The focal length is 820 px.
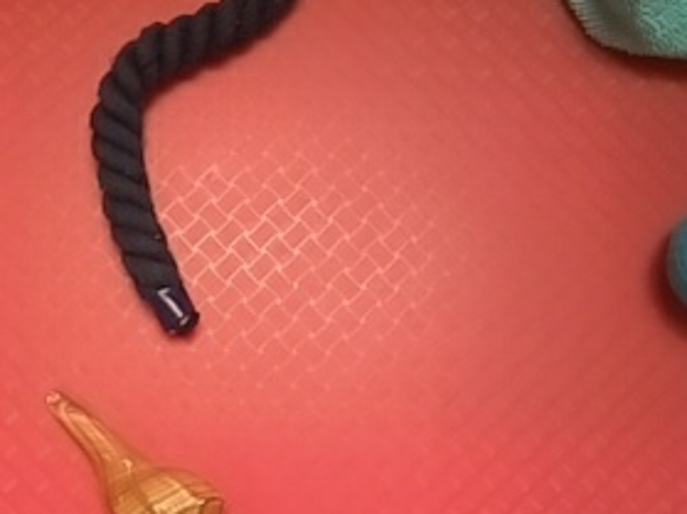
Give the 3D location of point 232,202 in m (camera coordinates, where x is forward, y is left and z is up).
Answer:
(0.297, 0.039, 0.020)

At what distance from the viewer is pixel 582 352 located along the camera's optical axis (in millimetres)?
305

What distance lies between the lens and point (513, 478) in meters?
0.289

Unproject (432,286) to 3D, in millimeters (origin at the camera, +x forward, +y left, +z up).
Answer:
(301, -32, -10)

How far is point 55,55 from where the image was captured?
0.300m

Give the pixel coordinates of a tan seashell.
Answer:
(146, 502)

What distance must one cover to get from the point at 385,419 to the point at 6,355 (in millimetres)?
136

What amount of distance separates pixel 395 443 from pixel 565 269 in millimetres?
89

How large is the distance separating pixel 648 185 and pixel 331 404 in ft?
0.470

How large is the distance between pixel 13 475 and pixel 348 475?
117 millimetres

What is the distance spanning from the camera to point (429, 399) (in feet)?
0.955

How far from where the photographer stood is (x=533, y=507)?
28.8 centimetres

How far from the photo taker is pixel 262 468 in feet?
0.903

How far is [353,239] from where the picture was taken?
301 millimetres

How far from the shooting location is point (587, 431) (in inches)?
11.72

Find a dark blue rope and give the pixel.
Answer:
(180,43)
